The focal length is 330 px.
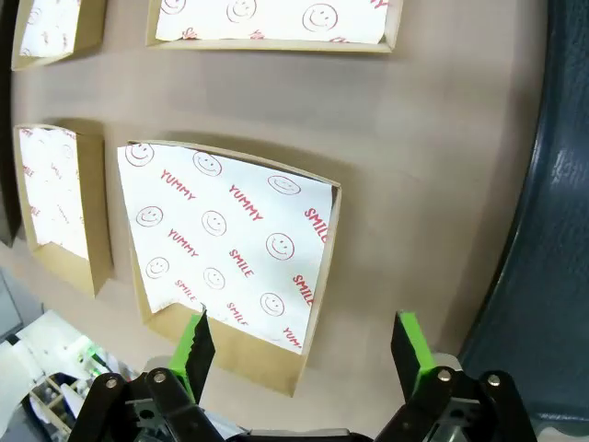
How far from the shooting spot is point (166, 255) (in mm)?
221

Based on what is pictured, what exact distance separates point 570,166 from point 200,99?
20.6 cm

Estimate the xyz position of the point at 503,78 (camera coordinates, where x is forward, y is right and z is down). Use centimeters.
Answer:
(12.4, 9.8, -7.0)

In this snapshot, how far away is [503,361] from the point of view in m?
0.16

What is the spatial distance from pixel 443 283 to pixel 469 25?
134 mm

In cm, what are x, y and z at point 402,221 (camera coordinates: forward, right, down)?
(16.7, 5.6, -0.4)

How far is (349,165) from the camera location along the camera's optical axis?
0.551ft

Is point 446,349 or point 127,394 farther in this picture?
point 446,349

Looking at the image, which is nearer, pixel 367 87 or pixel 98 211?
pixel 367 87

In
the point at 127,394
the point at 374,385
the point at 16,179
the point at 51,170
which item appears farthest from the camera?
the point at 16,179

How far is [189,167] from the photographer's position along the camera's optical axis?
183 mm

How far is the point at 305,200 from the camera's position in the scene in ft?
0.59

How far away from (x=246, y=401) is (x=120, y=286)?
156 mm

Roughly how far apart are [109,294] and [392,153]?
0.29 meters

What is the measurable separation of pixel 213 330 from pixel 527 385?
0.738 feet

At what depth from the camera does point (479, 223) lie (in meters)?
0.15

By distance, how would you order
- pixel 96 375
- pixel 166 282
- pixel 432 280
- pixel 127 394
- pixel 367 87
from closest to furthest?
1. pixel 127 394
2. pixel 367 87
3. pixel 432 280
4. pixel 166 282
5. pixel 96 375

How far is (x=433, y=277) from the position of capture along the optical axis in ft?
0.56

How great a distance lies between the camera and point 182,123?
0.20 metres

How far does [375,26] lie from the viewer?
0.444 feet

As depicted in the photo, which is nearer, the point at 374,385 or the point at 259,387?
the point at 374,385

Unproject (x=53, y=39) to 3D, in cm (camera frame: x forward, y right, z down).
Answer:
(21.3, -22.3, -17.5)

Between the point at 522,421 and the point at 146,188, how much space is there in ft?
0.69
